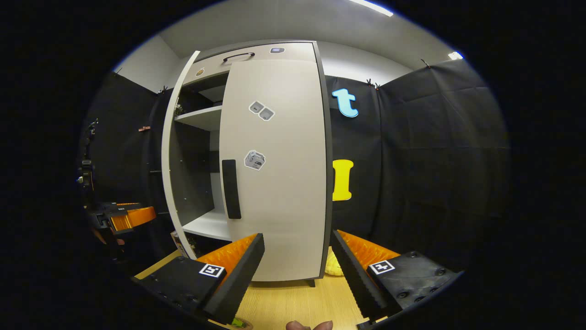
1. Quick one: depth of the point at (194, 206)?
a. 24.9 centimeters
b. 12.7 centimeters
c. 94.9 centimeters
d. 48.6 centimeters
d. 48.6 centimeters
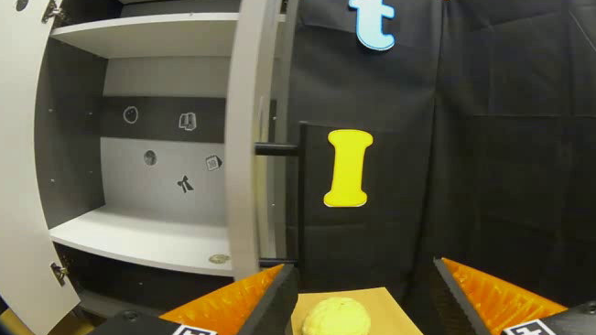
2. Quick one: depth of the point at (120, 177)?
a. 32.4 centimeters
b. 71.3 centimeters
b. 71.3 centimeters
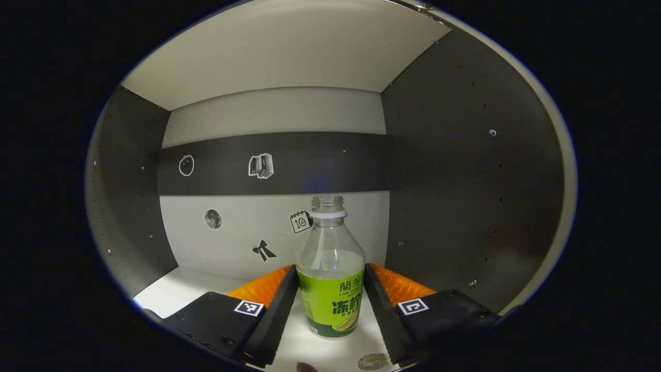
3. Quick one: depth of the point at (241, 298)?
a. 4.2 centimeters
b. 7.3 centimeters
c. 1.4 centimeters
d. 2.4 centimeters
b. 7.3 centimeters
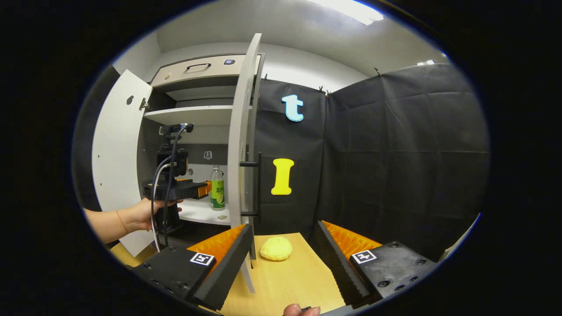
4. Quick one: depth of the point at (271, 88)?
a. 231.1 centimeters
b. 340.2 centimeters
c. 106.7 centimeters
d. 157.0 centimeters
c. 106.7 centimeters
